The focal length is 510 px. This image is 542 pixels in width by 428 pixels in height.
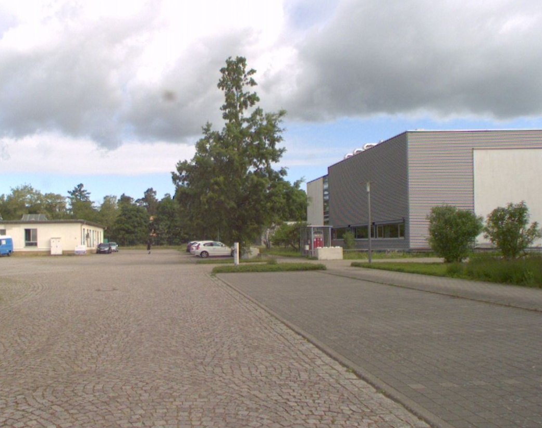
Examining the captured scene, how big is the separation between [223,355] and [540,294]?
8948 mm

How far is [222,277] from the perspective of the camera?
20579 mm

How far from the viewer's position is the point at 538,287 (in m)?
14.7

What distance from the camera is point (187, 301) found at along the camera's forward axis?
1240 centimetres

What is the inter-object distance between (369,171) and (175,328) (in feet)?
124

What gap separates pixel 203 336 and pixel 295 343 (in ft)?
4.92

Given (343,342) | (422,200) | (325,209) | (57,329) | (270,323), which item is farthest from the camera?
(325,209)

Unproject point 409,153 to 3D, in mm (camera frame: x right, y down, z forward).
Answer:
(9002, -4056, 38170)

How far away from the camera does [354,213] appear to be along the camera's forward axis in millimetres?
47767

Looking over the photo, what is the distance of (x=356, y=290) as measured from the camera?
14924mm

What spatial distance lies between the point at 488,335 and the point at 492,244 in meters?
12.7

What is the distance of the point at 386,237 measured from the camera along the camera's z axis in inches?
1641

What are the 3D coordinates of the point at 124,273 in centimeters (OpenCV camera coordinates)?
(-732, 291, 2413)

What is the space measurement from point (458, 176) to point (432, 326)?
104 ft

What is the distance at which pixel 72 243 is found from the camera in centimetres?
5801

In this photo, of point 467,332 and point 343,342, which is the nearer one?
point 343,342

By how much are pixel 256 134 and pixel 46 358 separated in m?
27.9

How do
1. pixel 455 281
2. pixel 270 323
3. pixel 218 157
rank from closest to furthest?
pixel 270 323, pixel 455 281, pixel 218 157

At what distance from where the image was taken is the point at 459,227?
996 inches

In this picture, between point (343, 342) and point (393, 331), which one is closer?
point (343, 342)

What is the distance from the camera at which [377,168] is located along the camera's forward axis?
142ft

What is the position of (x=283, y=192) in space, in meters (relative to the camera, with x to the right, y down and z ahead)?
(0.48, -1.29, 32.78)

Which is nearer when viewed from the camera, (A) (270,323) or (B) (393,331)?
(B) (393,331)
